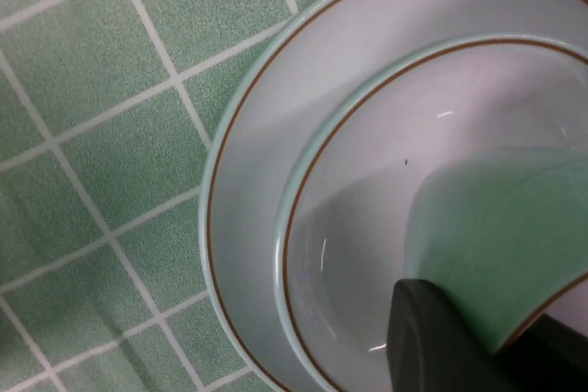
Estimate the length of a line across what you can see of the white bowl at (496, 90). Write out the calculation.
True size ≈ 14.1 cm
Edge pixels: (287, 333), (553, 41)
Apparent size = √((553 - 287)² + (333 - 41)²) = 395 px
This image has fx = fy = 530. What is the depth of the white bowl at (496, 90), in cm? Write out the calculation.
Distance from the camera = focal length · true size / apparent size = 530 · 14.1 / 395 = 18.9 cm
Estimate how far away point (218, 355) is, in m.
0.216
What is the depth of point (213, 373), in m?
0.218
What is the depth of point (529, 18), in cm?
18.3
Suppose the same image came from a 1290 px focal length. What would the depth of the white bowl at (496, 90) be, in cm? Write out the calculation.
Distance from the camera = focal length · true size / apparent size = 1290 · 14.1 / 395 = 46.0 cm
